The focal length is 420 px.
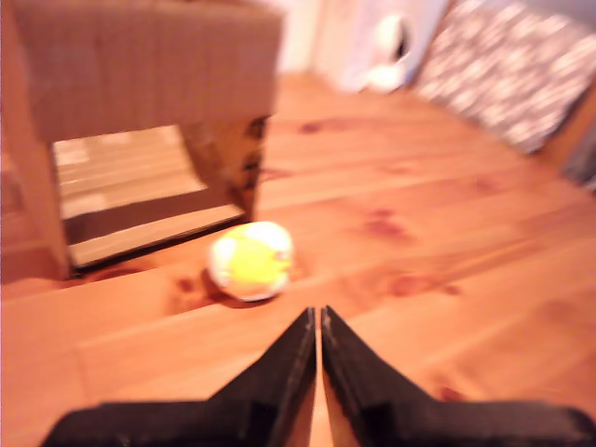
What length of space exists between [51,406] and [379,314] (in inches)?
8.29

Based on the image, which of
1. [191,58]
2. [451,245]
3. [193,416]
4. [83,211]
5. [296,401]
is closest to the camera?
[193,416]

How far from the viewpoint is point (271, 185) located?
42.5 centimetres

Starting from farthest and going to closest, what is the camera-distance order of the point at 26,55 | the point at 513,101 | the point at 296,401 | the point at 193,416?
the point at 513,101 → the point at 26,55 → the point at 296,401 → the point at 193,416

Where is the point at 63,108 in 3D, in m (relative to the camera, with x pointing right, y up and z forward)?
(-0.123, 0.062, 0.219)

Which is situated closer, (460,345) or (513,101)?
(460,345)

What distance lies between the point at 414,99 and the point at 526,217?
35.3 cm

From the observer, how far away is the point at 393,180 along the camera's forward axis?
486 mm

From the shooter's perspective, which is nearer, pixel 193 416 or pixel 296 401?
pixel 193 416

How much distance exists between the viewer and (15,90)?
0.225 m

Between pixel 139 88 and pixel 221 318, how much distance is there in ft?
0.492

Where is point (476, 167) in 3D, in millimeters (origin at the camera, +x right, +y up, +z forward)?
(232, 79, 557)

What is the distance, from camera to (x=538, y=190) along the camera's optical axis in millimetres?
538

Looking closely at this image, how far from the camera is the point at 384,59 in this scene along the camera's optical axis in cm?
70.2

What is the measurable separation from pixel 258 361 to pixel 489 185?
0.498 meters

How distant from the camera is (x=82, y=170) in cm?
31.0

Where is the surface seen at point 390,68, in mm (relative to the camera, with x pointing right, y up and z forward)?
(152, 269, 713)

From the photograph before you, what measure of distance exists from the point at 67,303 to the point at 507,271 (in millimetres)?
355

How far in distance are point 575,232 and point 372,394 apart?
48.6 centimetres

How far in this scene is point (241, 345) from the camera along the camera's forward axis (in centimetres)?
26.6

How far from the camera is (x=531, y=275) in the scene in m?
0.387

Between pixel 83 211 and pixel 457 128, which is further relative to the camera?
pixel 457 128

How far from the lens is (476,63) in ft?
2.260
